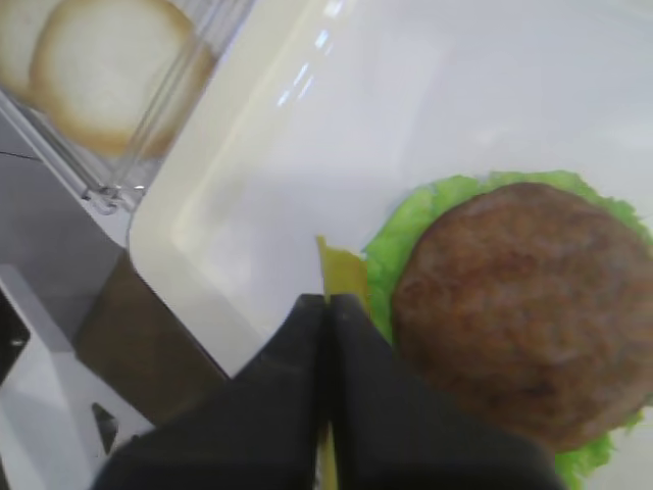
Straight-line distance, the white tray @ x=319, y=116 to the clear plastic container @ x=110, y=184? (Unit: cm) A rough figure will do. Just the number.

12

